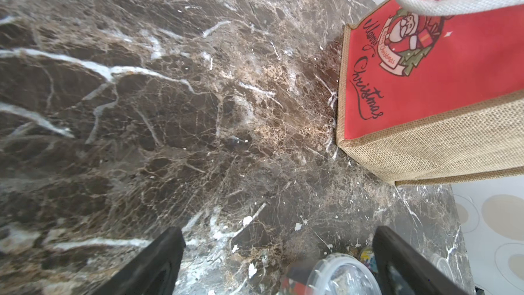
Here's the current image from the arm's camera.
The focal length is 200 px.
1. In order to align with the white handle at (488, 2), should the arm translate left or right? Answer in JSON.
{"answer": "right"}
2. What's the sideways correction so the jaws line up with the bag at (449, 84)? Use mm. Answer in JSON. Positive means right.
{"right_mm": 182}
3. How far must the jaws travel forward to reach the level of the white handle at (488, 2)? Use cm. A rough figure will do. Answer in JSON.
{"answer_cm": 13}
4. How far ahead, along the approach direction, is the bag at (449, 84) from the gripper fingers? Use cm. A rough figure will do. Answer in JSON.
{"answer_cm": 14}
